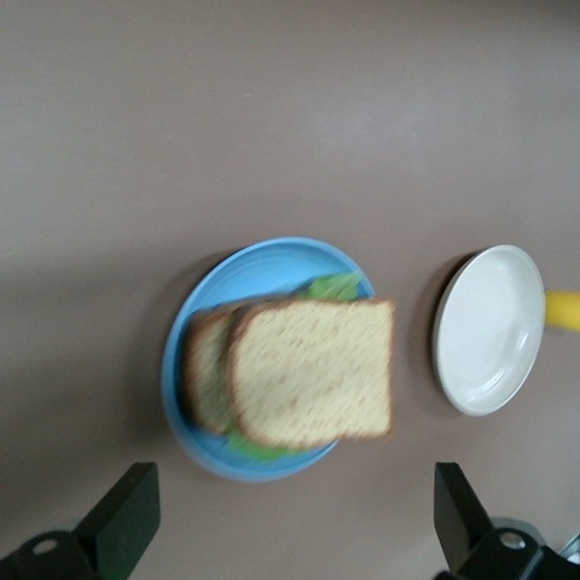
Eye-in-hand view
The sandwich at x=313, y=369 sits 19.2 centimetres from the gripper's fingertips.
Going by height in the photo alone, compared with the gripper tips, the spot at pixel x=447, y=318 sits higher.
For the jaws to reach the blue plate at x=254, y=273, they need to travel 4.9 centimetres left, 6.1 centimetres up and 21.9 centimetres forward.
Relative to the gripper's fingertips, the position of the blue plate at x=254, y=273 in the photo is higher.
